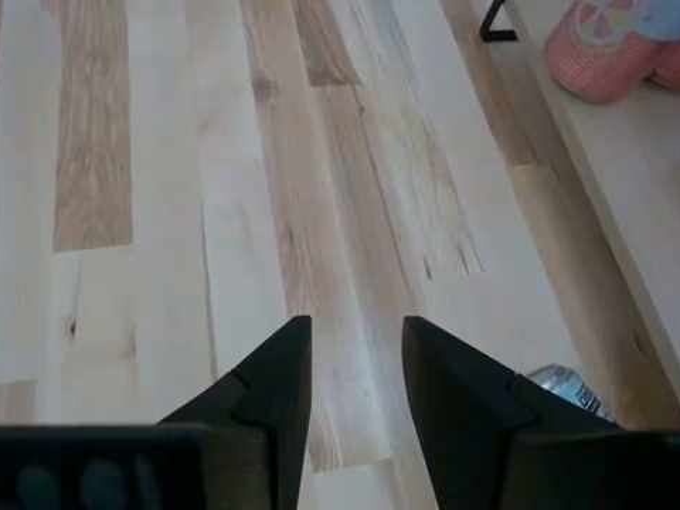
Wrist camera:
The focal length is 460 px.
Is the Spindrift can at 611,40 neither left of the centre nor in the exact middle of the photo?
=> yes
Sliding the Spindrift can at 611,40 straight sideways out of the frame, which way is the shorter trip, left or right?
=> right
